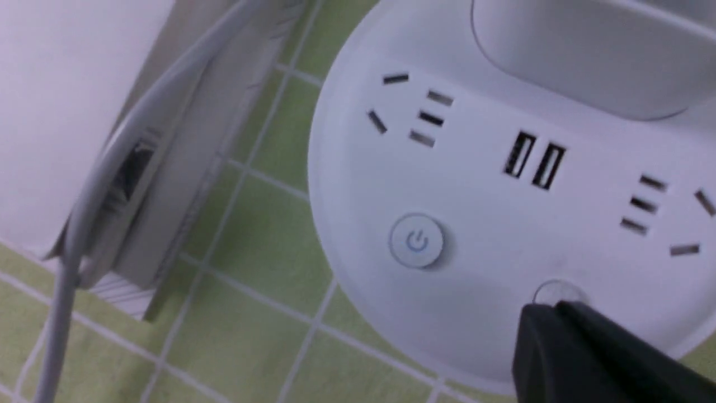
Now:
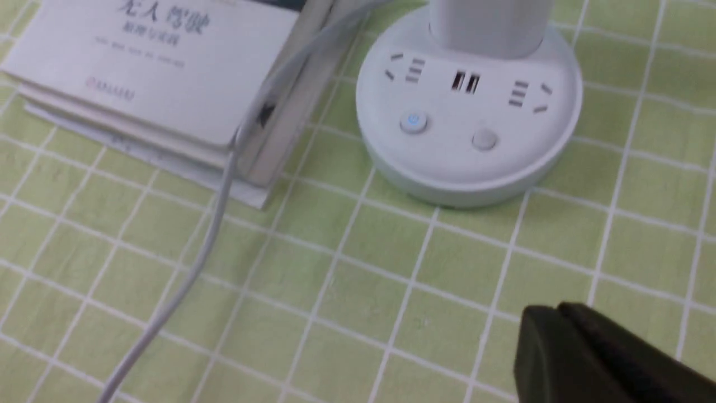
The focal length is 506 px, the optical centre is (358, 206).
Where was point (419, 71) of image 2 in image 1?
[440, 122]
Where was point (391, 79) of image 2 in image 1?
[380, 132]
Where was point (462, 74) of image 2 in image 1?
[529, 139]
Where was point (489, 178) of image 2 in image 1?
hidden
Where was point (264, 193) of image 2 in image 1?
[146, 296]
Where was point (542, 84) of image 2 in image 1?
[699, 190]
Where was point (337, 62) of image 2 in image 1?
[288, 30]
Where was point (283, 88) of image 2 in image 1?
[167, 113]
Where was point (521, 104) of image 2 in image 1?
[647, 230]
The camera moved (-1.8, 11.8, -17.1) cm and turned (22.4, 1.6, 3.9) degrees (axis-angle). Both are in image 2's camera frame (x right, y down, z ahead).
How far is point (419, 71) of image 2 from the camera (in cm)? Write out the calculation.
Same point in image 1: (440, 122)
Lens distortion: small
With the camera's turn undone = (440, 122) rotated by (-22.4, -1.6, -3.9) degrees = (427, 317)
Disparity in y = 317 - 71 = 246 px
Pixels from centre = 317 - 206 = 111 px
Depth = (focal length * move down - pixels from centre * move ahead) / disparity = (506 * 11.8 - 111 * (-17.1)) / 246 = (5970.8 - (-1898.1)) / 246 = 7868.9 / 246 = 32.0 cm
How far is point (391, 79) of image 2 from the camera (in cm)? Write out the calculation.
Same point in image 1: (380, 132)
Lens distortion: small
With the camera's turn undone = (380, 132) rotated by (-22.4, -1.6, -3.9) degrees = (368, 332)
Disparity in y = 332 - 79 = 253 px
Pixels from centre = 332 - 206 = 126 px
Depth = (focal length * move down - pixels from centre * move ahead) / disparity = (506 * 11.8 - 126 * (-17.1)) / 253 = (5970.8 - (-2154.6)) / 253 = 8125.4 / 253 = 32.1 cm
